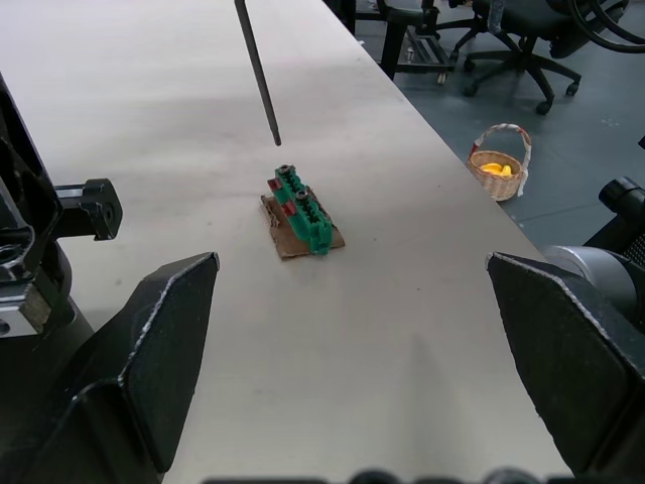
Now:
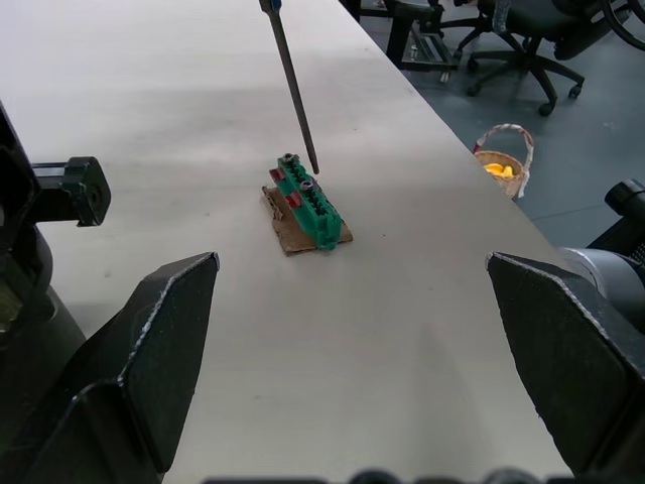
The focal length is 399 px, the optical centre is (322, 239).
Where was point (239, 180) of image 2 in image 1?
[238, 191]
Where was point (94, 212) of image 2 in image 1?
[108, 227]
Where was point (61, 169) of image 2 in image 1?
[80, 191]
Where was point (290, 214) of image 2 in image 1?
[286, 221]
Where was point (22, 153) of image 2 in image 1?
[47, 178]
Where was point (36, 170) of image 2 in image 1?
[58, 192]
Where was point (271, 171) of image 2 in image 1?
[269, 181]
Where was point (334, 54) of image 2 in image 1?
[327, 65]
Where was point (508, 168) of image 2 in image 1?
[506, 168]
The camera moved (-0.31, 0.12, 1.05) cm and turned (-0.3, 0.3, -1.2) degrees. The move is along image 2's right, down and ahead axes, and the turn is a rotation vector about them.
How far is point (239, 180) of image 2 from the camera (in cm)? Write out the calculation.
Same point in image 1: (238, 191)
Lens distortion: small
Without the rotation = (238, 191) rotated by (0.3, -0.3, 1.2) degrees = (237, 187)
Disparity in y = 187 - 180 = 7 px, too small to triangulate
Depth by eye: about 17.8 cm
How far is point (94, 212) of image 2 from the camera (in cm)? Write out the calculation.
Same point in image 1: (108, 227)
Lens distortion: small
Without the rotation = (108, 227) rotated by (0.3, -0.3, 1.2) degrees = (106, 220)
Disparity in x = 106 - 94 = 12 px
Pixels from centre = 106 - 322 = -216 px
Depth = (focal length * move right - pixels from centre * move ahead) / disparity = (399 * (-0.31) - (-216) * 1.05) / 12 = (-123.69 - (-226.8)) / 12 = 103.11 / 12 = 8.6 cm
